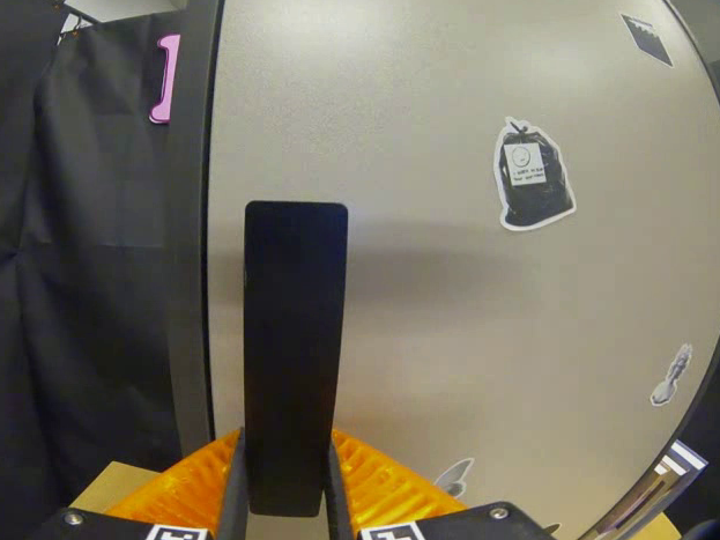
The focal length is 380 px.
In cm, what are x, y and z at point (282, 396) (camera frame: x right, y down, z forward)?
(-2.3, 4.5, 10.9)

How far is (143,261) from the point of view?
767 mm

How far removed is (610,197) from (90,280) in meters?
0.958

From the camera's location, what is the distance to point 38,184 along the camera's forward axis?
0.697 m

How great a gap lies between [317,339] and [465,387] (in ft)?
0.293

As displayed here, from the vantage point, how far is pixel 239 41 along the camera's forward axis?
12.4 centimetres

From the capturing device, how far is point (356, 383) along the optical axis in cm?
15.3

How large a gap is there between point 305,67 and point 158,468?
100.8cm

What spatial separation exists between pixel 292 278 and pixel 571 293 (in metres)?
0.133

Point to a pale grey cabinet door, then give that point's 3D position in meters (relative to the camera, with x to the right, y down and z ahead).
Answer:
(467,127), at (0.046, -0.066, 0.142)

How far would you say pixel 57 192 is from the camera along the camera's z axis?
71.0cm

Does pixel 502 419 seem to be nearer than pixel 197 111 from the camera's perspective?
No

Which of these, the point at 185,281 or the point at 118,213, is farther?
the point at 118,213

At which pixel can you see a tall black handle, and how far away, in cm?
[294, 347], 10.7 cm

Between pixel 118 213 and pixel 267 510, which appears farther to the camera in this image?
pixel 118 213

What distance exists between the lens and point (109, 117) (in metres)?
0.782

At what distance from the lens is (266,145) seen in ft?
0.437

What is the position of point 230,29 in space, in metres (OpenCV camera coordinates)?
(-0.049, -0.117, 0.122)

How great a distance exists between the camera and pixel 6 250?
0.624 metres

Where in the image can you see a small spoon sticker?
(672, 377)

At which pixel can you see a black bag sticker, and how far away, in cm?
[532,176], 14.8 cm
